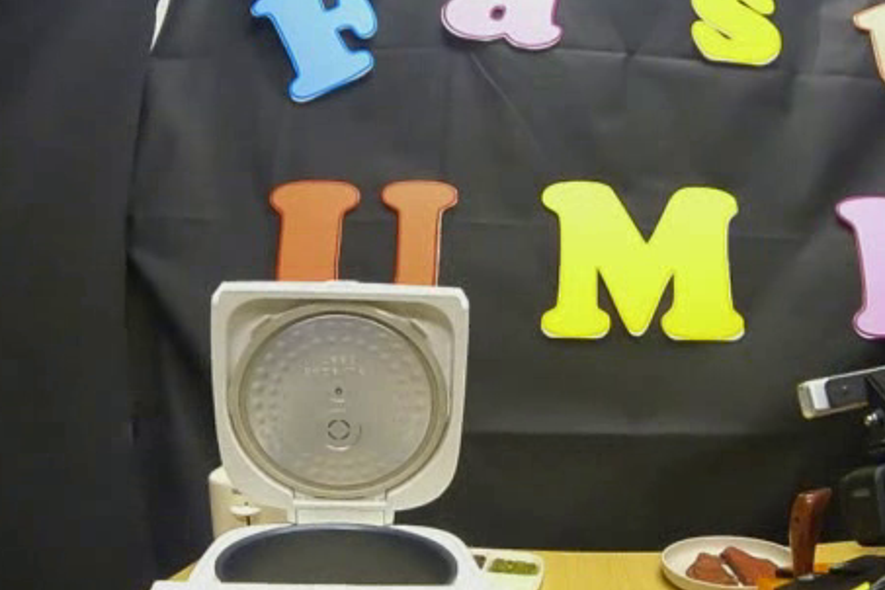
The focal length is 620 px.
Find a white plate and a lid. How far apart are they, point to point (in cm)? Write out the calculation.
White plate: pixel (682, 551), depth ~ 77.2 cm
Lid: pixel (337, 350), depth ~ 52.9 cm
Difference across the image ~ 50.7 cm
Depth difference = 77.2 - 52.9 = 24.3 cm
Total distance = sqrt(difference across the image**2 + depth difference**2) = sqrt(50.7**2 + 24.3**2) = 56.2 cm
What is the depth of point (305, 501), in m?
0.547
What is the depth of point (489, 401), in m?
0.965
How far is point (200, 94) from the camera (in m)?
0.958
